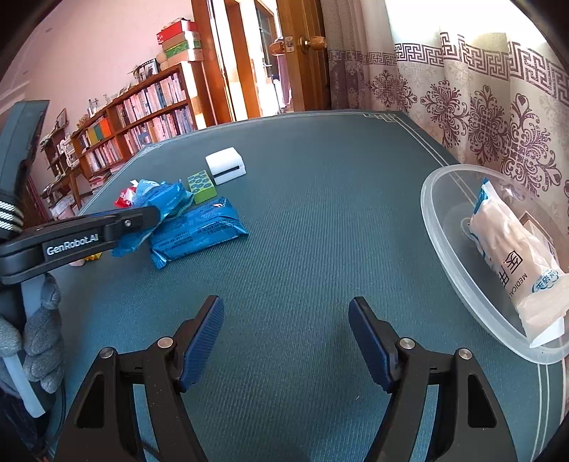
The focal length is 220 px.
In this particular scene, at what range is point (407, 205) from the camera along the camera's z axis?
0.637 ft

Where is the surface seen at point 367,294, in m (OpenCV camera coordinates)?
(0.056, 0.036, 0.138)

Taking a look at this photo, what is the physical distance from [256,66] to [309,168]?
2.722 metres

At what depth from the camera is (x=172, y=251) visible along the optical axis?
0.590 ft

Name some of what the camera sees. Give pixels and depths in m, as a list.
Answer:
- bowl (448, 249): 0.109 m

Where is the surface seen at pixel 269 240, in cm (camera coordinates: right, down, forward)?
(-1.3, -0.1, 18.9)

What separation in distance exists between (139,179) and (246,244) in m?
0.346

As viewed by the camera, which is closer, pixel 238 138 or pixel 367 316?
pixel 367 316

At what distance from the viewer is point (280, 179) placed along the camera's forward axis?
0.850 feet

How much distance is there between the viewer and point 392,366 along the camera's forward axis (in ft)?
0.205

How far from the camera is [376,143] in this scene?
1.004 ft

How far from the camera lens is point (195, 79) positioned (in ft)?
3.359

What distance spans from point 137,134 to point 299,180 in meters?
1.727

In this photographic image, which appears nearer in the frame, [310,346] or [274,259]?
[310,346]

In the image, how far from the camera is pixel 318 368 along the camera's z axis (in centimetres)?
11.0

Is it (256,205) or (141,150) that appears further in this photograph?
(141,150)

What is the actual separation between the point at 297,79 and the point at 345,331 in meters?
0.678

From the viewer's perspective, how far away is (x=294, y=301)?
14.4 centimetres
